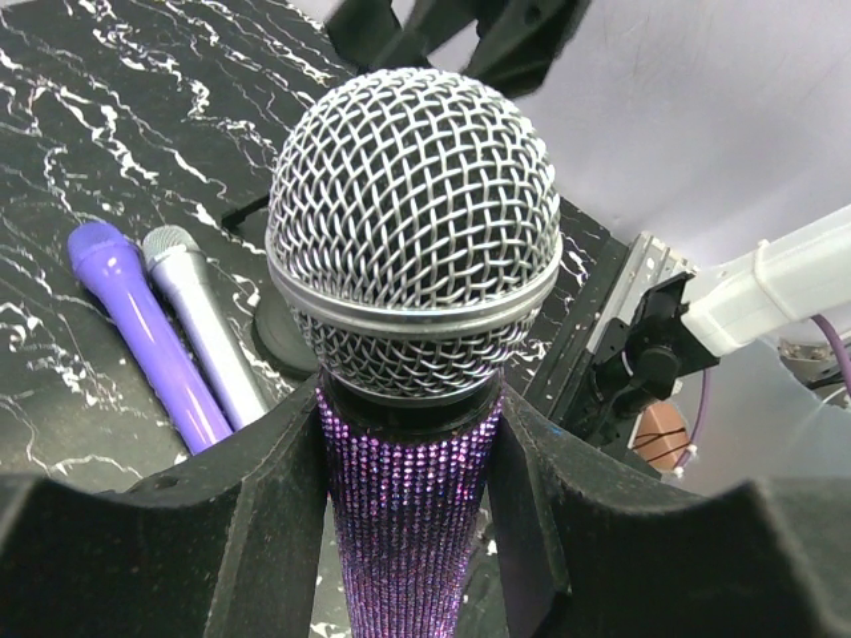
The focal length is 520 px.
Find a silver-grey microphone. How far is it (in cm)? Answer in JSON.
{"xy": [415, 238], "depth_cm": 7.5}
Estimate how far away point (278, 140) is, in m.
0.598
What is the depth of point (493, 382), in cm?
11.3
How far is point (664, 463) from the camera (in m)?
0.538
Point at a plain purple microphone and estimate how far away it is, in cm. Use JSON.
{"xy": [104, 259], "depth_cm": 40.2}
